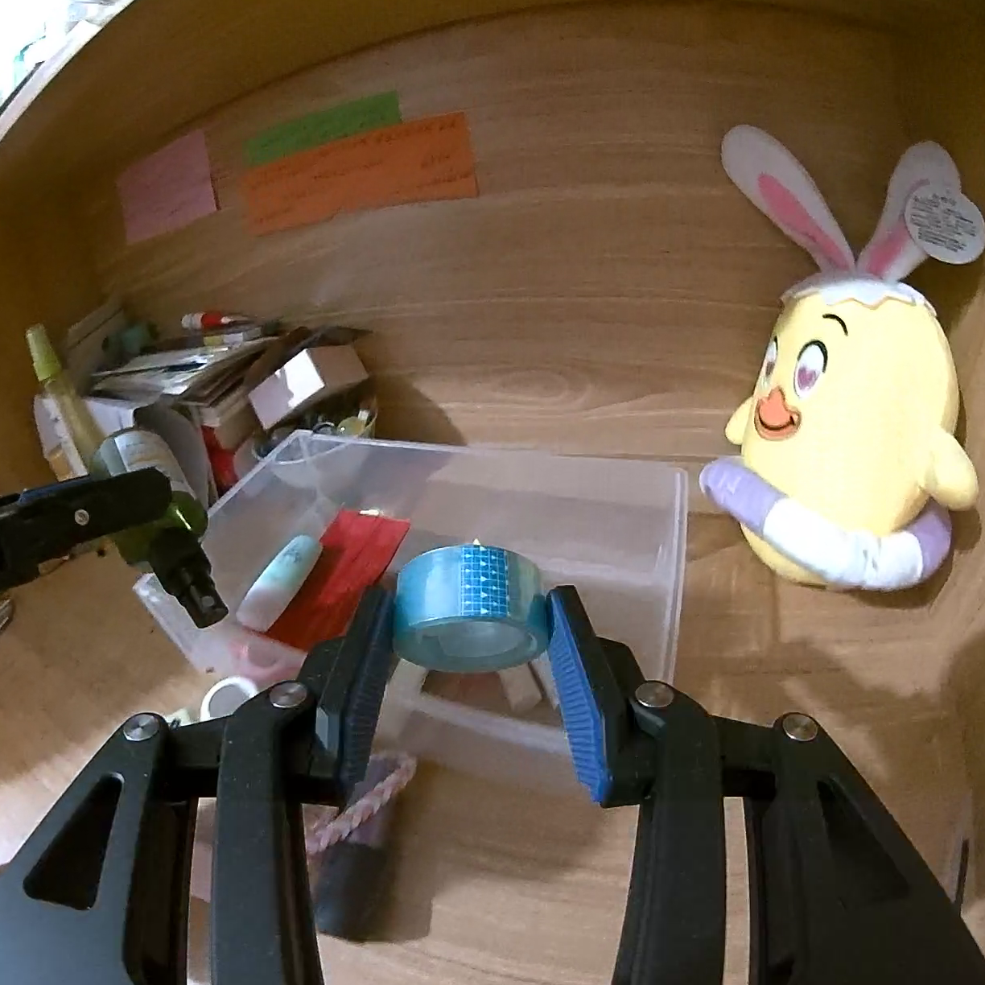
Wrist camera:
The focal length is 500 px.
Asked to hand over the left-hand one of the two as seen in the picture, which would you give, the pale tube or the blue tape roll? Answer: the pale tube
If the wrist rolled 180 degrees so the camera is upside down, would the pale tube show up to the left or right of the blue tape roll? Answer: right
Does the red card at <345, 572> miss out on being the more distant of it and the blue tape roll from the lens? Answer: no
